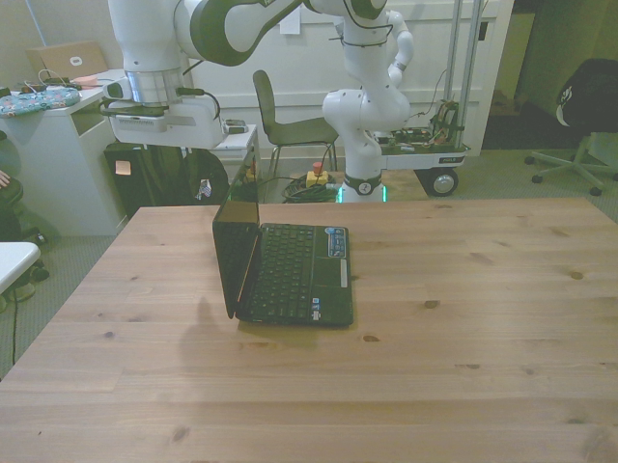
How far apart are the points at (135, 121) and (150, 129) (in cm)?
2.9
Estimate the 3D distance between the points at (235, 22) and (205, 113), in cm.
14.1
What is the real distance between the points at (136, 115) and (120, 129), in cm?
4.8
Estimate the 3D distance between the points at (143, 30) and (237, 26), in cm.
13.5
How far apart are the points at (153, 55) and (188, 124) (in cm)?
11.1
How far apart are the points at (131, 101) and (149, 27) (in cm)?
12.7
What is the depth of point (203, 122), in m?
0.618
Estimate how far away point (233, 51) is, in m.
0.568
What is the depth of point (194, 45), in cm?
58.1
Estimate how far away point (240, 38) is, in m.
0.563
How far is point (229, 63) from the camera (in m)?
0.587
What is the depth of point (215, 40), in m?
0.551
